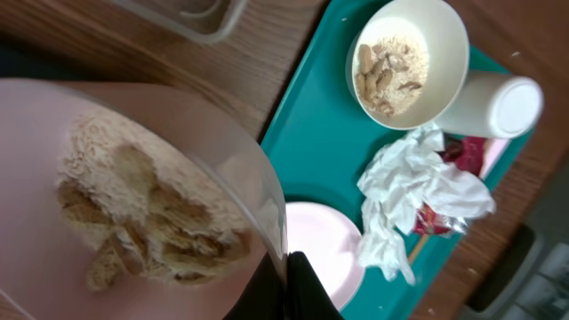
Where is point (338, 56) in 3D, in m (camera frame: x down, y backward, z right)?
(-0.108, -0.296, 0.054)

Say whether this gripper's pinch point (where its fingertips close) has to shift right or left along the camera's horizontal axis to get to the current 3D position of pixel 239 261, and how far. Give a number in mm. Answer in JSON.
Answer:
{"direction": "left", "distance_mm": 22}

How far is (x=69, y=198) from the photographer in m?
0.127

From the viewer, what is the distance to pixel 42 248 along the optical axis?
119 mm

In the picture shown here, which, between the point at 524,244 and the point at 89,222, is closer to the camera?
the point at 89,222

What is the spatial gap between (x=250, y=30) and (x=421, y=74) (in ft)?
0.605

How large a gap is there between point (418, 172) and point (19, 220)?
1.086 feet

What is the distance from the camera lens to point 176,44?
26.7 cm

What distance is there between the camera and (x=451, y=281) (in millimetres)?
436

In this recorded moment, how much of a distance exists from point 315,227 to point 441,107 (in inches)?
7.53

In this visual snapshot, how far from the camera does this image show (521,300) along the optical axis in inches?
15.48

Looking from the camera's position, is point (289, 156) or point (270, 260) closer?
point (270, 260)

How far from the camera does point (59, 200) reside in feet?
0.408

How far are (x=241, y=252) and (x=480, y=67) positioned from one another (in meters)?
0.340

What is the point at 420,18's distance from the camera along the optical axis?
0.902ft

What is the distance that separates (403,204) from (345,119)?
119 millimetres

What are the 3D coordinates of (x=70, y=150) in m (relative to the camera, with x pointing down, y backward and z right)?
(-0.004, -0.121, -0.091)

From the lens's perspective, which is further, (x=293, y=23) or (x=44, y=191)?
(x=293, y=23)

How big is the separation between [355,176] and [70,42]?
1.019 ft

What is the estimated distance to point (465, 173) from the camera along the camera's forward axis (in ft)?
1.059

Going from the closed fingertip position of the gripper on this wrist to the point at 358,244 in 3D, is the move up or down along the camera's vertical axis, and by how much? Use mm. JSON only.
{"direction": "down", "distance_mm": 67}

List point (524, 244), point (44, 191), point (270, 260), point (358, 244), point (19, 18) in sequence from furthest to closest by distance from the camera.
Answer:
1. point (524, 244)
2. point (358, 244)
3. point (19, 18)
4. point (44, 191)
5. point (270, 260)

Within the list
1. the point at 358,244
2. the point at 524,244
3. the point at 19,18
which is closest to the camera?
the point at 19,18

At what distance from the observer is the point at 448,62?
0.951 feet

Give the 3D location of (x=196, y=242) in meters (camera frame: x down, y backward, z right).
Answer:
(0.040, -0.144, -0.045)

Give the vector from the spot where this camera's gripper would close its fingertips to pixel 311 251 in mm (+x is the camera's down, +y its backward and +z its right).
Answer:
(80, -270, 34)

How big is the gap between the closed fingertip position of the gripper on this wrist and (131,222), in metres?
0.090
